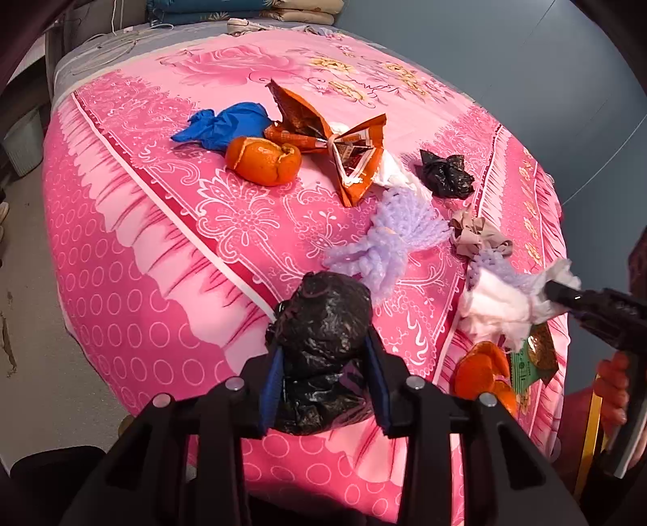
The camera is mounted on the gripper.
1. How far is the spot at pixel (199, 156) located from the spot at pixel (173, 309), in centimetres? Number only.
14.4
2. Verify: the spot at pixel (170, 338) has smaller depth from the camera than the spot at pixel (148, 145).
yes
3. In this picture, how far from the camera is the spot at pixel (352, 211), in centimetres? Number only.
21.4
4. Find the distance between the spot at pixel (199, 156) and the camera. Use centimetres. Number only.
18.8
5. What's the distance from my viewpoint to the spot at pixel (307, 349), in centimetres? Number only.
9.2
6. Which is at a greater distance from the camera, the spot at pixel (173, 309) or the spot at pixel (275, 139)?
spot at pixel (275, 139)
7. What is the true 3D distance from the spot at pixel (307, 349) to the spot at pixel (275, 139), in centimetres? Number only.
19.7
